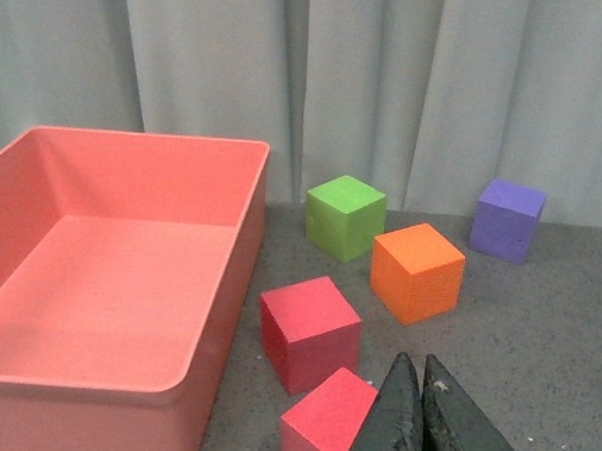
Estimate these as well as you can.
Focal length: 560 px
1. Any idea how far the surface at (541, 20) is from the surface at (287, 38)? Report lengths in cm. Spell it out.
twenty-six centimetres
2. Any idea how far the surface at (338, 197) is from the surface at (88, 302)? Report lengths in cm. Spell it out.
twenty-six centimetres
3. Any idea how far the surface at (576, 69) is from the surface at (502, 337)? Report lengths in cm. Spell it out.
twenty-nine centimetres
